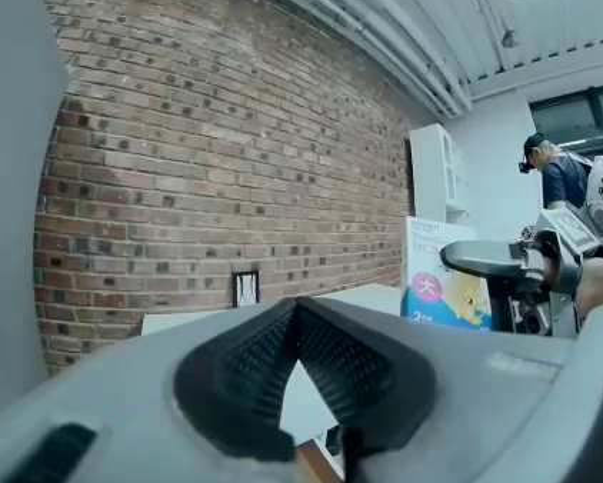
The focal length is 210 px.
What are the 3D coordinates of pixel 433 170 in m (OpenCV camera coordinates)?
(1.042, -0.512, 1.482)

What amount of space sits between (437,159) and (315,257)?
126.0 centimetres

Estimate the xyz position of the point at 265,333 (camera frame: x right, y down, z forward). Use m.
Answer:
(-0.014, 0.036, 0.082)

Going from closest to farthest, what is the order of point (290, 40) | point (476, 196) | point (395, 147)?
point (290, 40), point (395, 147), point (476, 196)

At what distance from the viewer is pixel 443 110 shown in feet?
6.850

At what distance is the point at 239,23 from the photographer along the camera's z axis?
70.9 centimetres

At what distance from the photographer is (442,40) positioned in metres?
1.340

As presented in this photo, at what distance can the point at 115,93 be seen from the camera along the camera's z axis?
49.4 centimetres

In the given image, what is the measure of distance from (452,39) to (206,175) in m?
2.591

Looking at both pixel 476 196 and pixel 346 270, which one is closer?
pixel 346 270

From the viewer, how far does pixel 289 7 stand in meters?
0.866

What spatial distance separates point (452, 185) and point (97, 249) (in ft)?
7.301

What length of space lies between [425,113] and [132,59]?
2.741 m

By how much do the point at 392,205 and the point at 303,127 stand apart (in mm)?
907

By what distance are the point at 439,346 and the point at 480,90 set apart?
330.3 cm

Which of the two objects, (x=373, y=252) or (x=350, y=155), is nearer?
(x=350, y=155)

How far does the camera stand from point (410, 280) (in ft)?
0.653

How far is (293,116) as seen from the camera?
3.147ft

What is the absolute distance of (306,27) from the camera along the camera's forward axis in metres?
0.959

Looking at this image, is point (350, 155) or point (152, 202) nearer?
point (152, 202)

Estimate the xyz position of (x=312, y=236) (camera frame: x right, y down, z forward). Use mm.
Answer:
(54, -24, 1083)

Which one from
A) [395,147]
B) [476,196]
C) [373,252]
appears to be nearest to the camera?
[373,252]

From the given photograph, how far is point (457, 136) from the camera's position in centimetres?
217.9
